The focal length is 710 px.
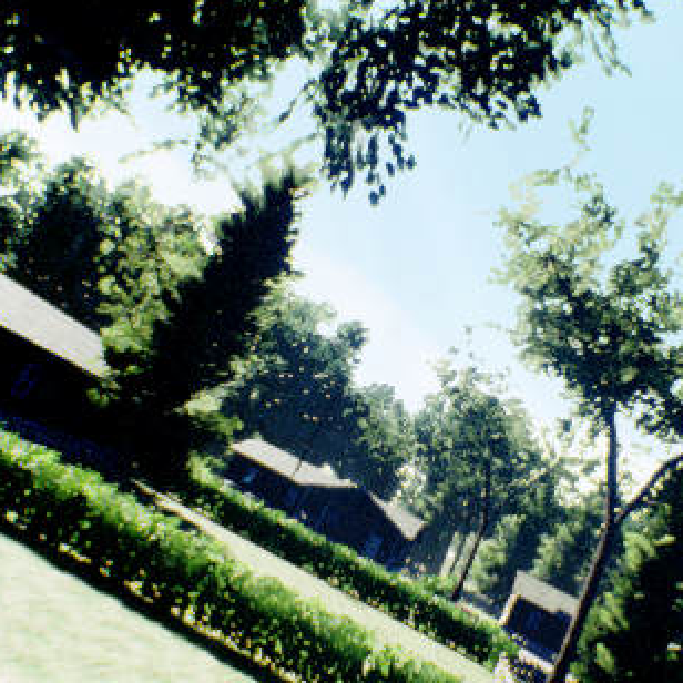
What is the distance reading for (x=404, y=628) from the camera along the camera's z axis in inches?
1455

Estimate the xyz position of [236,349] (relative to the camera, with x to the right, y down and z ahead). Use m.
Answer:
(-5.53, 0.53, 39.64)

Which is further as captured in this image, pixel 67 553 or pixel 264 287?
pixel 264 287

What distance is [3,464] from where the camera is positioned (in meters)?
19.6

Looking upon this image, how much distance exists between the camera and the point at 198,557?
17.7m

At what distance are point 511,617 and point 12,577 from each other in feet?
209

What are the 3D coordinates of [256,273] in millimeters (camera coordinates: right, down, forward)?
(-4346, -3513, 38949)

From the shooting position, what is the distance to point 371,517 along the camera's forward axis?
219ft

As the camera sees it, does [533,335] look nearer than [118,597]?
No

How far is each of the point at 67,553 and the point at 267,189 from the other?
1023 inches

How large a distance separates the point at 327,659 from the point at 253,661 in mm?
1852

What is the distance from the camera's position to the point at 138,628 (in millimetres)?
15373

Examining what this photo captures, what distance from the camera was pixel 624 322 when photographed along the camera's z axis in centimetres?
2774

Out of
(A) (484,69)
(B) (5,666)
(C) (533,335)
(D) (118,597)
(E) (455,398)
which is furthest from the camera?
(E) (455,398)

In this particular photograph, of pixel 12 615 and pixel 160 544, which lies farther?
pixel 160 544

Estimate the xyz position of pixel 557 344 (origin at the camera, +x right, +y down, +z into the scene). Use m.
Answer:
(8.63, 0.16, 27.30)

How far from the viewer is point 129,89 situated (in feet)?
60.1

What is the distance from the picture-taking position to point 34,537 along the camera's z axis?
737 inches

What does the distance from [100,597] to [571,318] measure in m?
20.1

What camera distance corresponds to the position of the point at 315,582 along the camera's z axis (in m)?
38.2

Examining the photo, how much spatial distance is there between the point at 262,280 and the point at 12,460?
2278cm

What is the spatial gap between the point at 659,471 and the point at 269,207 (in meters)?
24.9

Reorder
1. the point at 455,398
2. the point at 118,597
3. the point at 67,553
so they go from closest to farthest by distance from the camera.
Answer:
the point at 118,597
the point at 67,553
the point at 455,398
